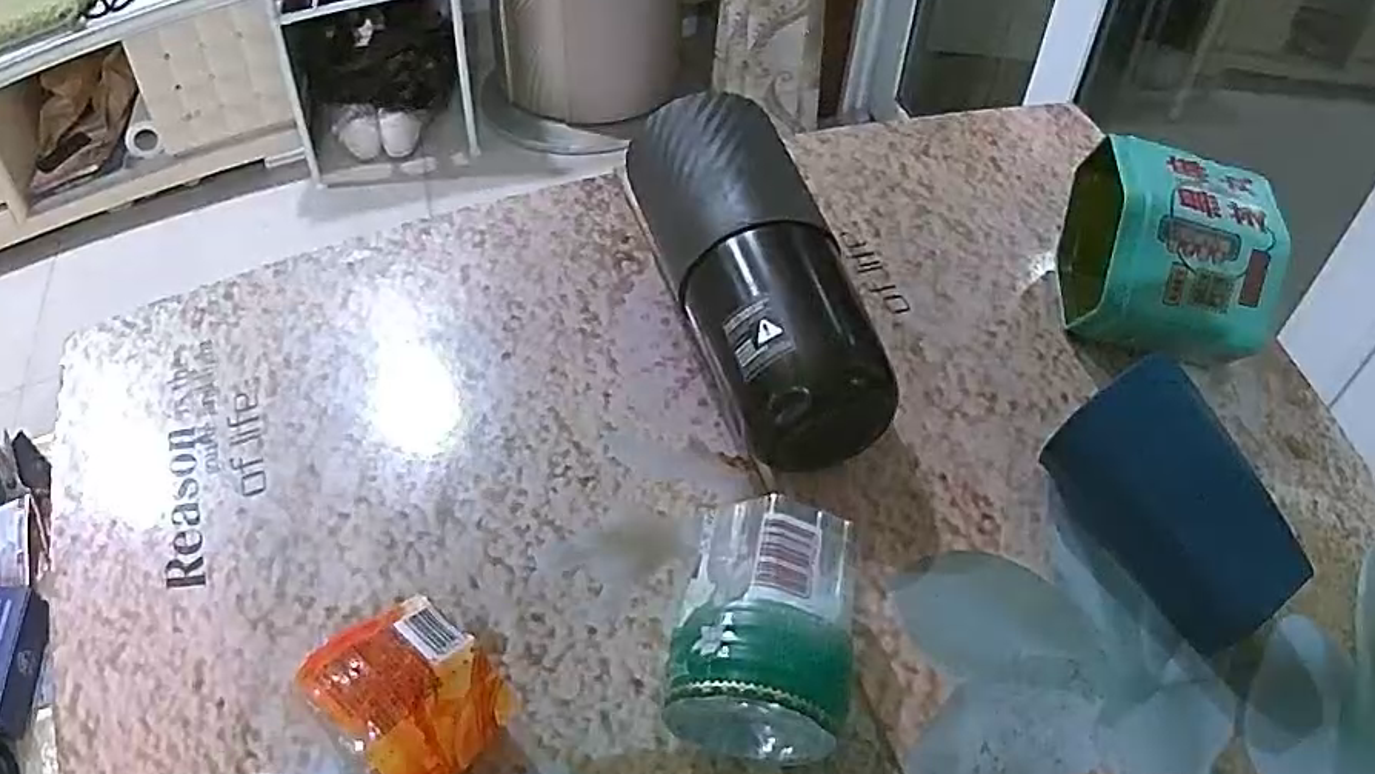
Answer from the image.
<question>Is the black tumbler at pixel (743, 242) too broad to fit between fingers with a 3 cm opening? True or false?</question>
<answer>true</answer>
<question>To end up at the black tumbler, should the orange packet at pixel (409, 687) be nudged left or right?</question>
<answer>right</answer>
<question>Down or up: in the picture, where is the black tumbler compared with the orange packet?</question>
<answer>up</answer>
